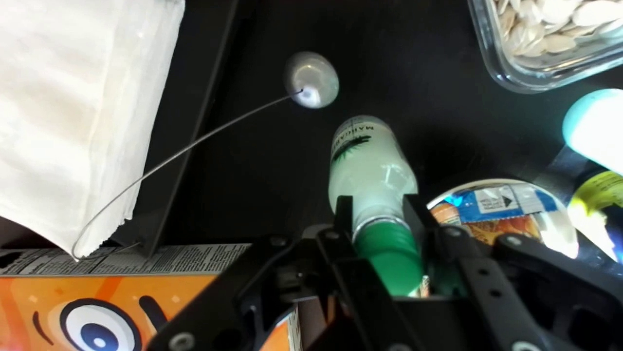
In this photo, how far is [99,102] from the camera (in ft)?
0.61

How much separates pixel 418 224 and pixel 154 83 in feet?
0.57

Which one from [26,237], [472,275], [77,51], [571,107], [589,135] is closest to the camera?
[472,275]

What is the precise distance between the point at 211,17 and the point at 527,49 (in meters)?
0.19

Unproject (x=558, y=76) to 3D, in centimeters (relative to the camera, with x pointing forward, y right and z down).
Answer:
(18.7, 12.9, -5.3)

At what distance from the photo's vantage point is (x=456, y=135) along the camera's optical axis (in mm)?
271

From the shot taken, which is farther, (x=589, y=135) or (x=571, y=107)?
(x=571, y=107)

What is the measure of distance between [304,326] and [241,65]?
26.1 cm

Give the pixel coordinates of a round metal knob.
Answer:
[311, 80]

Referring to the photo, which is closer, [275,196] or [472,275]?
[472,275]

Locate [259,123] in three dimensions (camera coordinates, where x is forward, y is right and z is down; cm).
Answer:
(27.8, -4.2, -4.2)

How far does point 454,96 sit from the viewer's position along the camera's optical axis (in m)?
0.26

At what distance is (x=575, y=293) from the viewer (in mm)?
100

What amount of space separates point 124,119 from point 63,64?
3.7cm

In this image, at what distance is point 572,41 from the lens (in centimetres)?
19.8

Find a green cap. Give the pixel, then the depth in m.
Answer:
(391, 257), 0.132 m

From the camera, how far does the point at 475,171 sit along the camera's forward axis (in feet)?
0.85

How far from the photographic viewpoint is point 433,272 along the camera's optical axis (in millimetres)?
136

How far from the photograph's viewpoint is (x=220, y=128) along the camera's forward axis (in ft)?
0.93
